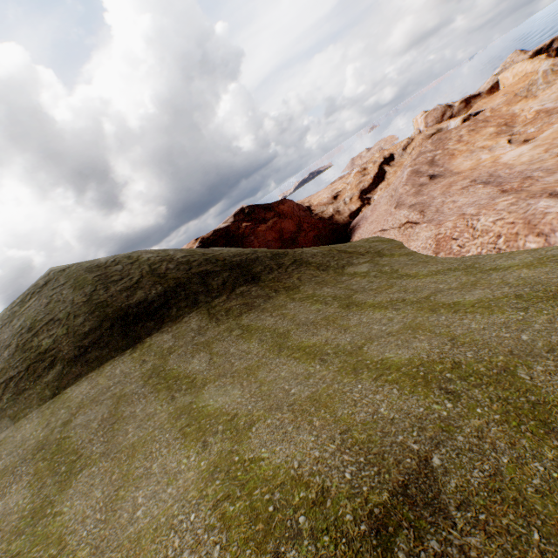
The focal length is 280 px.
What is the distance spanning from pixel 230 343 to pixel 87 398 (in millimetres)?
4901

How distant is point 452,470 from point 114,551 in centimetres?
437

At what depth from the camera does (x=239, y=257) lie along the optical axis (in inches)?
659

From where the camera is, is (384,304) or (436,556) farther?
(384,304)

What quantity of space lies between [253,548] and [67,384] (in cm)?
1074

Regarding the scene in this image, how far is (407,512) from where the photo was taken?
2789mm

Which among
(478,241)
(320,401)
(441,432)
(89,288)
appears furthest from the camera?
(89,288)

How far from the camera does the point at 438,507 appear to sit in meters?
2.82

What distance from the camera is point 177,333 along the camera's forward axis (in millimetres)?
11406

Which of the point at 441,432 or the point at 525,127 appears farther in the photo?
the point at 525,127

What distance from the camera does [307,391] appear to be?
561cm

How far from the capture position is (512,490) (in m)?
2.84

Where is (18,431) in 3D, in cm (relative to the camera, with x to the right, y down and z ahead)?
(-830, 485, 890)

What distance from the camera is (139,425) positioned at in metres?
7.09

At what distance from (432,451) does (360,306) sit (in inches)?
257

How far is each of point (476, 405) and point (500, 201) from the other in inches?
448

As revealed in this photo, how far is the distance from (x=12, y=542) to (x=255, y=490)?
16.7 ft

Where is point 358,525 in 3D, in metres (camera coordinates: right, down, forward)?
(0.78, 2.39, 2.71)

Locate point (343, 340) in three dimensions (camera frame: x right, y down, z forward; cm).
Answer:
(177, 167, 759)

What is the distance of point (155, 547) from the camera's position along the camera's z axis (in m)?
3.30

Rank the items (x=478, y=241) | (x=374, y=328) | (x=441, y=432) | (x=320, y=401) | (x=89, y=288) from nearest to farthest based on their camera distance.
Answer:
(x=441, y=432) → (x=320, y=401) → (x=374, y=328) → (x=478, y=241) → (x=89, y=288)

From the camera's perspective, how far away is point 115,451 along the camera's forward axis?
6.39 metres

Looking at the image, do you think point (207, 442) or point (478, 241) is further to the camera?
point (478, 241)
